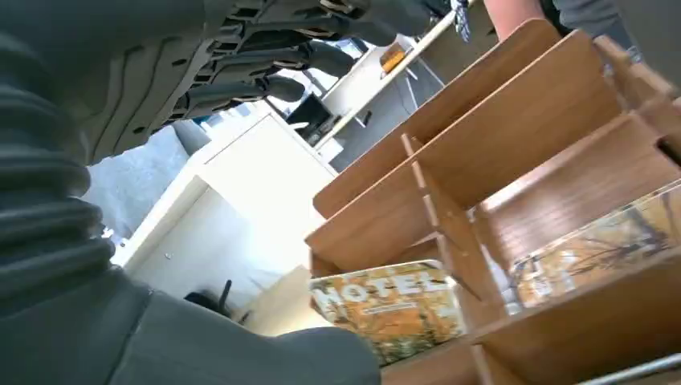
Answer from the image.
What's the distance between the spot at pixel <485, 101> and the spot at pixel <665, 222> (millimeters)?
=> About 93 mm
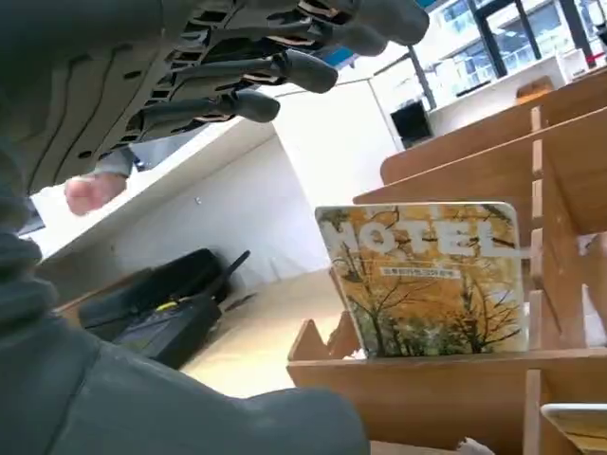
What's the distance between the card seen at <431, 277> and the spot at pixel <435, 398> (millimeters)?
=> About 47 mm
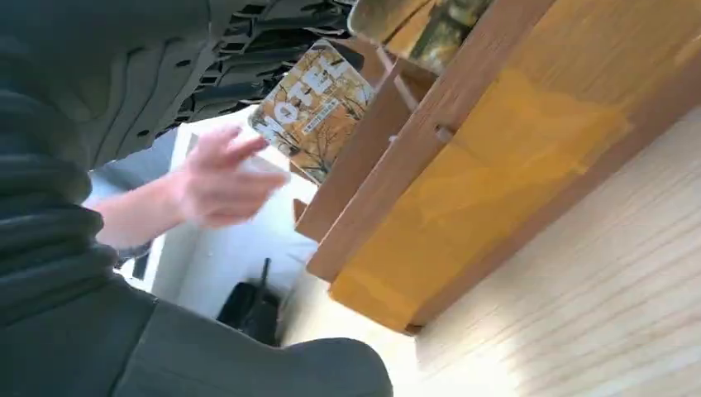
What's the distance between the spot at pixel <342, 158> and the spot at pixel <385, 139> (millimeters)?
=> About 23 mm
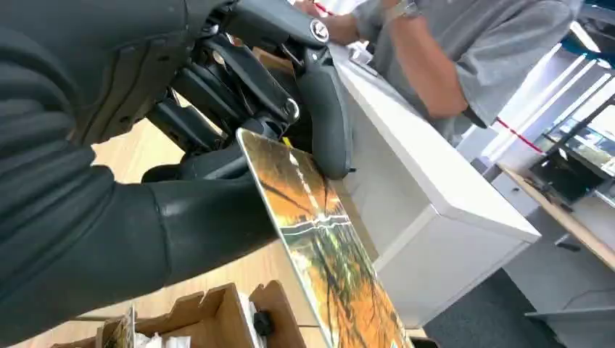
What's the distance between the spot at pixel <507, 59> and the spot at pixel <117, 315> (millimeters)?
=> About 778 mm
